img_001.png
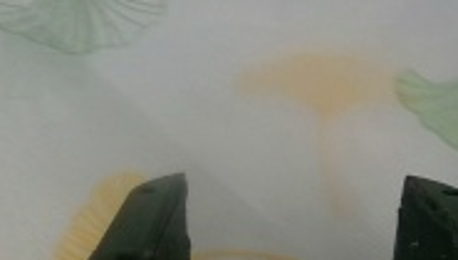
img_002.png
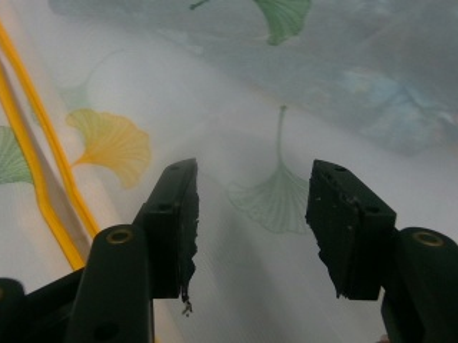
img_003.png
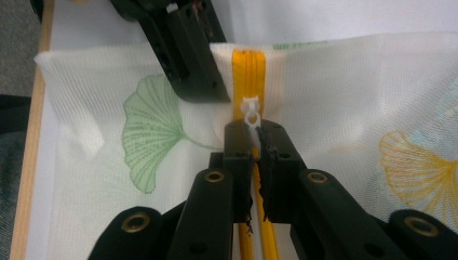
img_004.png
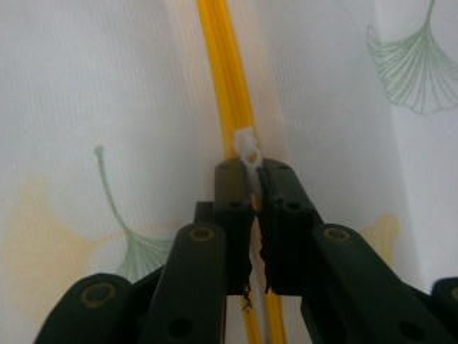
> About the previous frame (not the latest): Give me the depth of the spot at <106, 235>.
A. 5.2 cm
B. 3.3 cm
A
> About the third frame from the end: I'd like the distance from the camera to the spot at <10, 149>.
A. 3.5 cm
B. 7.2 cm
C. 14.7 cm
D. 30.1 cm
C
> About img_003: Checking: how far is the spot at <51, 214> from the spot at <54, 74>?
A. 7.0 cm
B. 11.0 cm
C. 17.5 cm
A
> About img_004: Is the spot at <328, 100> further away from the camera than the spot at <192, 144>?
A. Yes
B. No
A
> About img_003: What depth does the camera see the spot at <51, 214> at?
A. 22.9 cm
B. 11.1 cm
B
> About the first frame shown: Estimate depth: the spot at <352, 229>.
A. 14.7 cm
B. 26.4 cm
A
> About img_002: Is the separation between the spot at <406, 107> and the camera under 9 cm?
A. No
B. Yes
A
